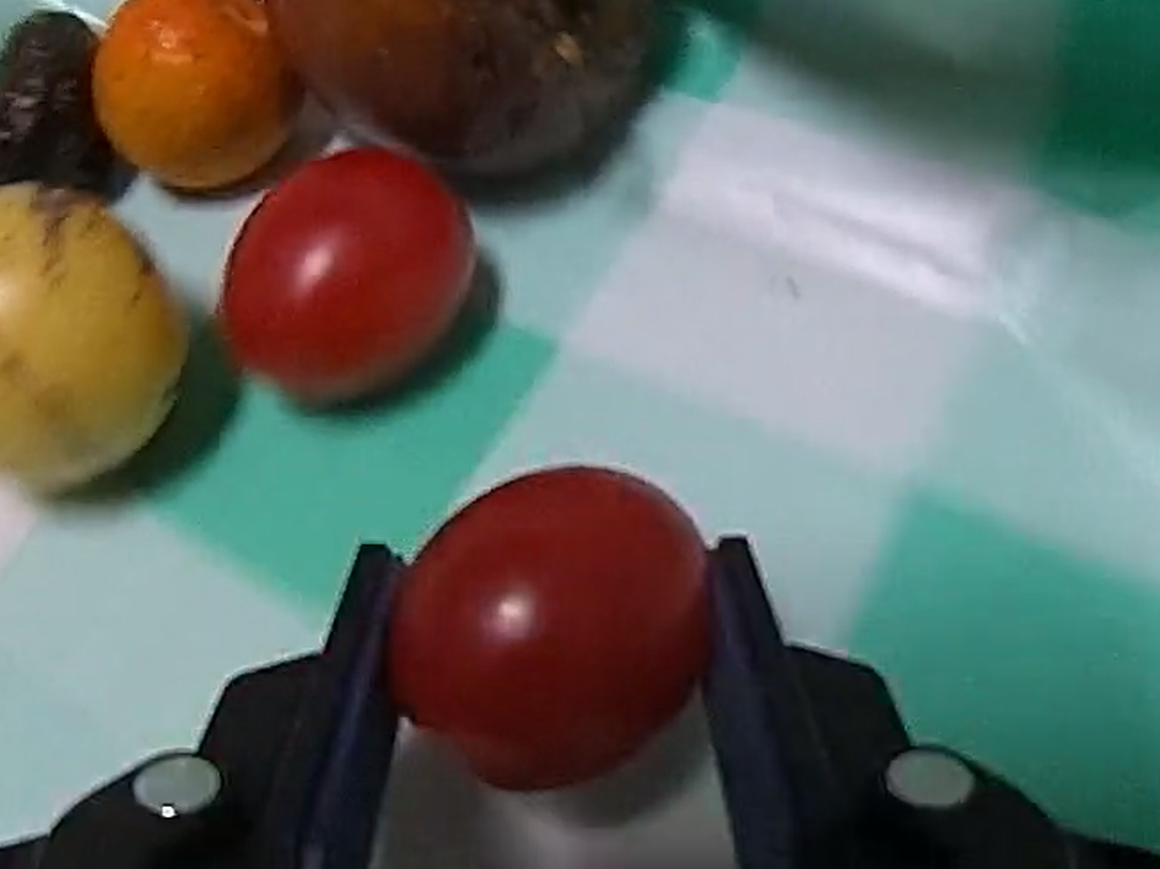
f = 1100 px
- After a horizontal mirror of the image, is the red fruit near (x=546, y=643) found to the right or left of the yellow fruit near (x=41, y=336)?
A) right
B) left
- B) left
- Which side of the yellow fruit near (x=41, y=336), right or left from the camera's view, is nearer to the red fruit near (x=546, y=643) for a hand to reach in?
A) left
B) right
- B) right
